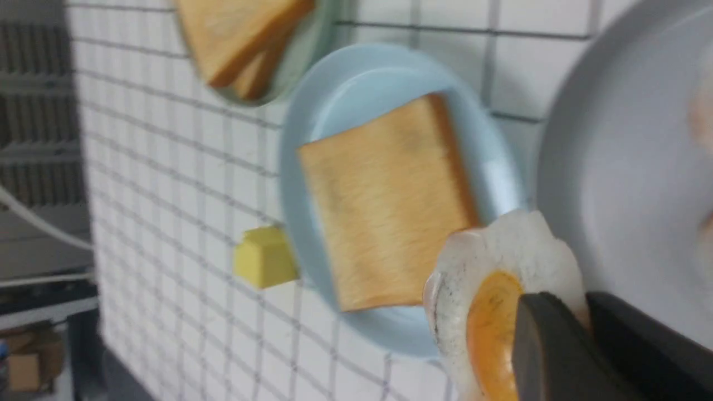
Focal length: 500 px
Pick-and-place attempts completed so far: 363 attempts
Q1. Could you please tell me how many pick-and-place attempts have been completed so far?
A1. So far, 363 attempts have been completed.

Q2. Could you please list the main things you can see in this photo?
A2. Toast, plates, a fried egg and a gridded tabletop

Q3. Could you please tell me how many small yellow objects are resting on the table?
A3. Just one

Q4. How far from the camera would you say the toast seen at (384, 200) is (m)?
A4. 0.287 meters

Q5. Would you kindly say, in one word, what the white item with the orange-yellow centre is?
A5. Egg

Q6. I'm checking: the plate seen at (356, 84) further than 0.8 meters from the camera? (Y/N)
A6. N

